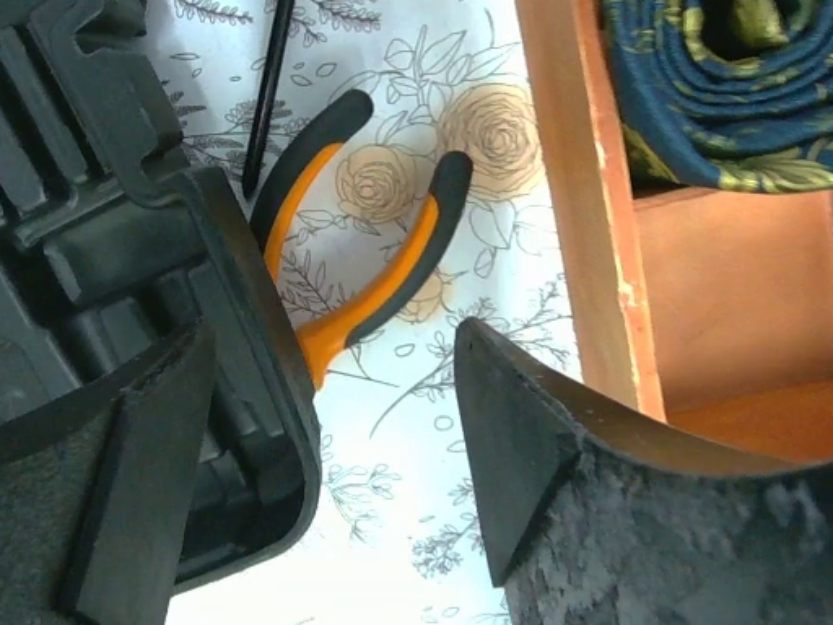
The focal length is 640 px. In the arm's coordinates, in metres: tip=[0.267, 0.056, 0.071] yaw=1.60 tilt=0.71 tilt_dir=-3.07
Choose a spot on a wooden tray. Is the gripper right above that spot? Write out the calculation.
Wooden tray: at (708, 293)
Spot straight below the gripper: (342, 275)
Gap right in the image ≈ 0.122 m
Gap up in the image ≈ -0.005 m
Image right, in the arm's axes = (cos(yaw), sin(yaw)) = (cos(1.60), sin(1.60)) = (-0.029, 1.000)
Image up, in the arm's axes = (-sin(yaw), cos(yaw)) = (-1.000, -0.029)
Move = gap right · image right + gap up · image up = 0.122 · (-0.029, 1.000) + (-0.005) · (-1.000, -0.029) = (0.001, 0.122) m
Target = tip + move = (0.267, 0.056) + (0.001, 0.122) = (0.268, 0.178) m
Length of the move = √(0.001² + 0.122²) = 0.122 m
Lined up (within 0.02 m)? 0.122 ≥ 0.02, so no
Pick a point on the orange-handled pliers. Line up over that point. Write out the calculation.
Orange-handled pliers: at (353, 319)
Spot straight below the gripper: (342, 275)
Gap right in the image ≈ 0.005 m
Gap up in the image ≈ -0.011 m
Image right, in the arm's axes = (cos(yaw), sin(yaw)) = (cos(1.60), sin(1.60)) = (-0.029, 1.000)
Image up, in the arm's axes = (-sin(yaw), cos(yaw)) = (-1.000, -0.029)
Move = gap right · image right + gap up · image up = 0.005 · (-0.029, 1.000) + (-0.011) · (-1.000, -0.029) = (0.011, 0.005) m
Target = tip + move = (0.267, 0.056) + (0.011, 0.005) = (0.278, 0.061) m
Length of the move = √(0.011² + 0.005²) = 0.012 m
Already lined up (within 0.02 m)? 0.012 < 0.02, so yes
